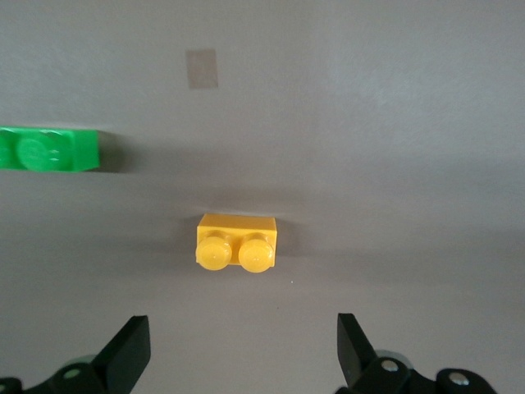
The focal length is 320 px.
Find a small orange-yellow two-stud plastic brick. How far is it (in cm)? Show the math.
Position in the image: (234, 240)
Endpoints: (197, 241), (275, 246)
Size in pixels = sqrt((275 - 197)**2 + (246 - 241)**2) = 78 px
Physical size ~ 6.1 cm
Distance = focal length * physical size / size in pixels = 320 * 6.1 / 78 = 25.0 cm
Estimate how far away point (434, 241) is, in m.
0.293
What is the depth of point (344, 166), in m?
0.274
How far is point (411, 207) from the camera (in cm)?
28.5
